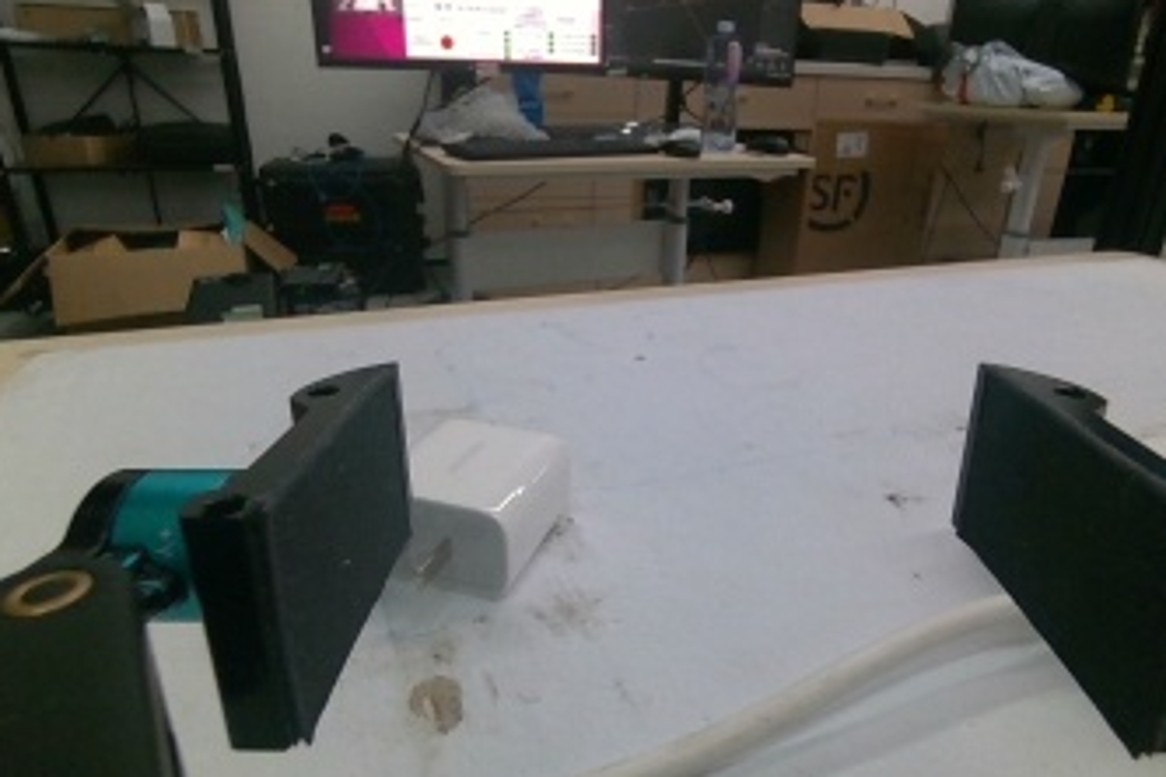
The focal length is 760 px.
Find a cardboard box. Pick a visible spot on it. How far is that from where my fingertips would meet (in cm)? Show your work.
Where the fingertips would meet: pixel (681, 453), depth: about 11.4 cm
Cardboard box: pixel (845, 215), depth: about 261.0 cm
Forward = object depth - fingertip depth = 261.0 - 11.4 = 249.6 cm
Right of the fingertips: about 77.6 cm
Down from the fingertips: about -65.3 cm
Distance = sqrt(forward^2 + right^2 + down^2) = sqrt(249.6^2 + 77.6^2 + (-65.3)^2) = 269.4 cm
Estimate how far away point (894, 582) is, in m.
0.219
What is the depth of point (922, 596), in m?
0.213
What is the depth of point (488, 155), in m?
1.408
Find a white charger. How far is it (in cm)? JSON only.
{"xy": [488, 470], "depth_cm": 21.4}
